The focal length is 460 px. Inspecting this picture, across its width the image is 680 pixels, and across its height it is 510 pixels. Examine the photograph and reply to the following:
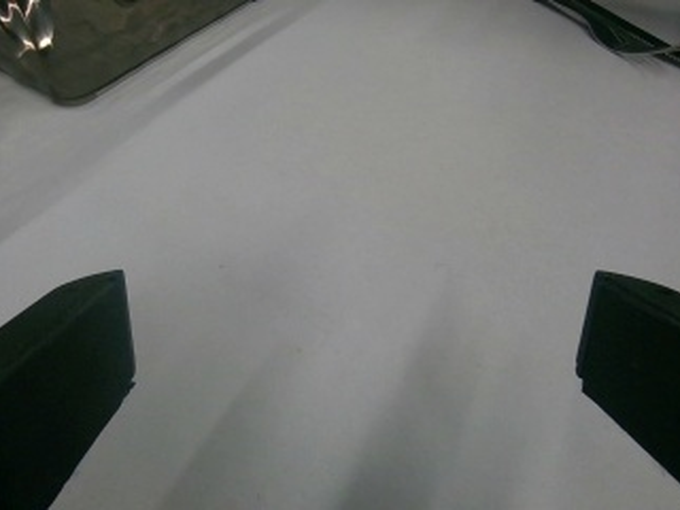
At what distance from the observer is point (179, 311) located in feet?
0.47

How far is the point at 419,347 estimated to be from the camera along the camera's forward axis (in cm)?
15.0

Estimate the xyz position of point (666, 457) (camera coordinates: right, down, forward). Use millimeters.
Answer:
(50, 31, 74)

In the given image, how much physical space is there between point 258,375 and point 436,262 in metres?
0.08

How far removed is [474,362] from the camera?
15.1 centimetres

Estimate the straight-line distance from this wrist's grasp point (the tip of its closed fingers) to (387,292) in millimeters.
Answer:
50

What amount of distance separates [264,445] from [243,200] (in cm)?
9.1

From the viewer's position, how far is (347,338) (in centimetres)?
14.8

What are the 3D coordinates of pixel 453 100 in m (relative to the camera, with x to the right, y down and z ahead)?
(0.058, -0.079, 0.241)

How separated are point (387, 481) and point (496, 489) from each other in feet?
0.10

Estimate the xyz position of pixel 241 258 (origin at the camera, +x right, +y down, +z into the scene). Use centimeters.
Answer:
(-3.5, 0.1, 16.0)

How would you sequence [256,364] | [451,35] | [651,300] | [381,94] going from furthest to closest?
[451,35], [381,94], [256,364], [651,300]

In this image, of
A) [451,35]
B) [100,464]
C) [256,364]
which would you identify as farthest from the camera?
[451,35]

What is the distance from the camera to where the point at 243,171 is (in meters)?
0.18

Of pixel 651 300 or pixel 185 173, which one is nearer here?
pixel 651 300

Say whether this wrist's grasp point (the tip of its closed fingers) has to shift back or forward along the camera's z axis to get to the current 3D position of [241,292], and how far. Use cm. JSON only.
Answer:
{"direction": "forward", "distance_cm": 3.7}

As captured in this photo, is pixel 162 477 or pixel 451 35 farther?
pixel 451 35

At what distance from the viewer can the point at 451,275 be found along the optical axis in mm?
171

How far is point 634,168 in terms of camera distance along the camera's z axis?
9.01 inches

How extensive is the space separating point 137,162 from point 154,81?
0.183 feet

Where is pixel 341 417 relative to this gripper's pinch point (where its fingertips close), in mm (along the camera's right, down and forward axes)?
(-3, 39, 18)

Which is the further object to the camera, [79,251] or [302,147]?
[302,147]

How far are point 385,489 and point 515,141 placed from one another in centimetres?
17.3

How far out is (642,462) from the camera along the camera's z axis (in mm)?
140

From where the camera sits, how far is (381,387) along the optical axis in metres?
0.14

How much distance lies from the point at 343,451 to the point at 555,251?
0.12 metres

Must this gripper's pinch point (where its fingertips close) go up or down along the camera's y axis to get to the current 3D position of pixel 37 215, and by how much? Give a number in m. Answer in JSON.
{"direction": "up", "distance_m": 0.021}
